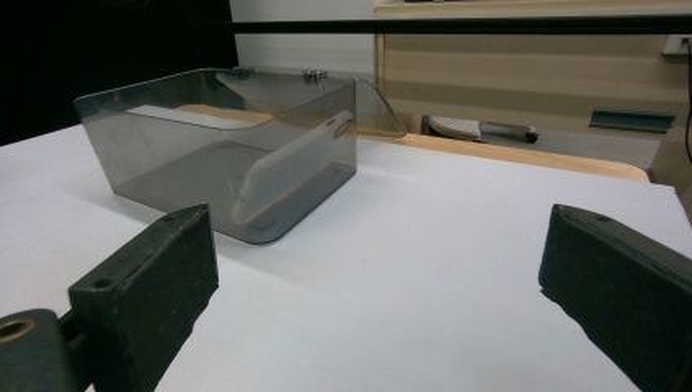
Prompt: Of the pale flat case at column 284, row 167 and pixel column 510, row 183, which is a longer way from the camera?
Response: Looking at the pale flat case at column 284, row 167 and pixel column 510, row 183, the one further back is pixel column 510, row 183.

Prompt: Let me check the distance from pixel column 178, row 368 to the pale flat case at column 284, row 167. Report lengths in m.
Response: A straight line from pixel column 178, row 368 to the pale flat case at column 284, row 167 would be 0.148 m long.

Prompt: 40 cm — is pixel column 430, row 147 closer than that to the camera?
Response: no

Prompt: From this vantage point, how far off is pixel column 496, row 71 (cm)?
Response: In camera coordinates, pixel column 496, row 71 has a depth of 128.0 cm.

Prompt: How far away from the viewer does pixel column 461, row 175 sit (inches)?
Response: The estimated depth of pixel column 461, row 175 from the camera is 14.6 in.

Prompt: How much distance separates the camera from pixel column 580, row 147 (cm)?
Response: In this image, the depth of pixel column 580, row 147 is roughly 184.7 cm.

